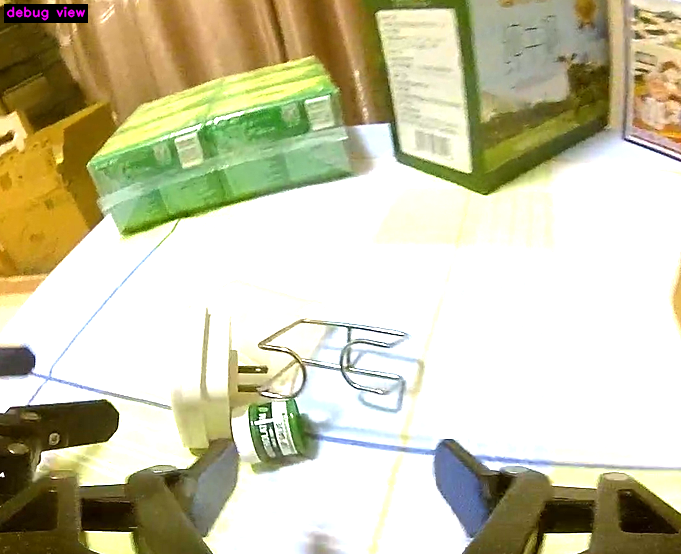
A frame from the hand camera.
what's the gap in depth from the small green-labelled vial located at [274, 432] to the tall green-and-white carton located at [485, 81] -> 12.9 cm.
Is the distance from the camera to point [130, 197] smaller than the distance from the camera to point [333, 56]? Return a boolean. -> True
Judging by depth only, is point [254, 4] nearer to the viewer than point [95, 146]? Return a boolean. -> False
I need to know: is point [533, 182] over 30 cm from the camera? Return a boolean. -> True
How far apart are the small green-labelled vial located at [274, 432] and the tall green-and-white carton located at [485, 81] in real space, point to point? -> 30.8 cm.
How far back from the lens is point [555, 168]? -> 42.6 cm.
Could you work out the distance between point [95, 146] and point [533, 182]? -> 104.5 cm.
